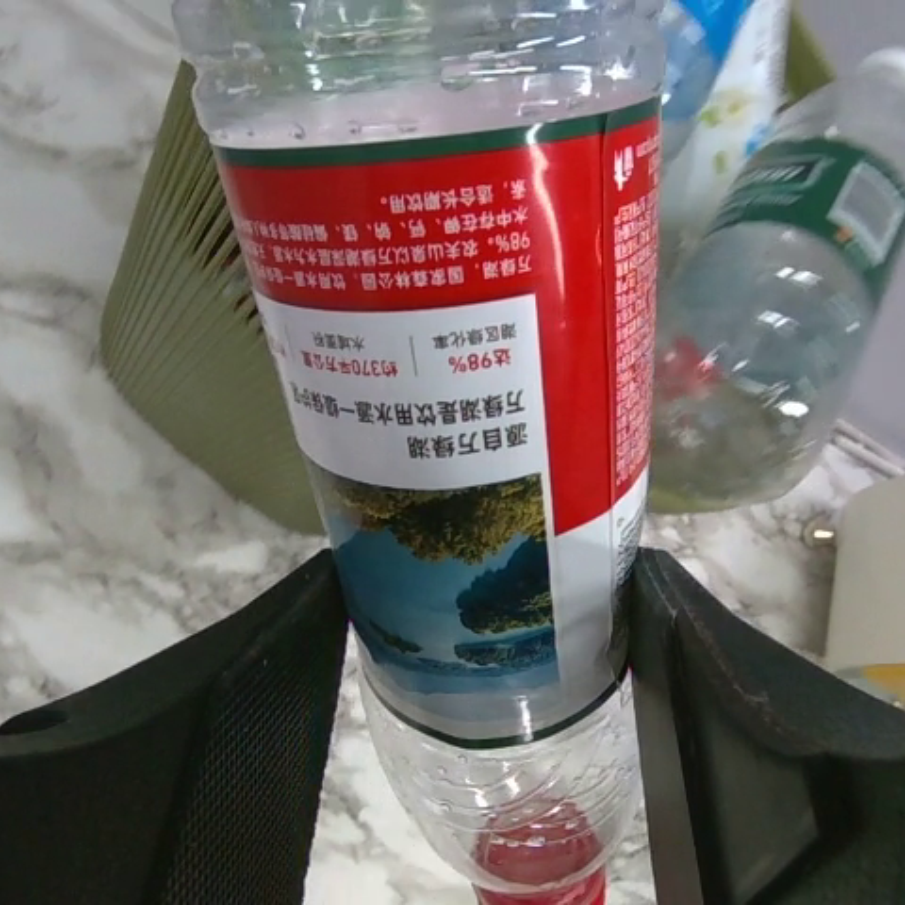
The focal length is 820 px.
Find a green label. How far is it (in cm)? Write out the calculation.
Pixel: (817, 187)
Opposite edges: (743, 171), (904, 239)
Size in the image = sqrt((904 - 743)^2 + (239 - 171)^2) = 175 px
Real size: about 5.5 cm
Depth = focal length * real size / size in the image = 820 * 5.5 / 175 = 25.8 cm
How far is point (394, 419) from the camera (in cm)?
10.1
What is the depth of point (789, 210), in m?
0.242
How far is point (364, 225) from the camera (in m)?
0.087
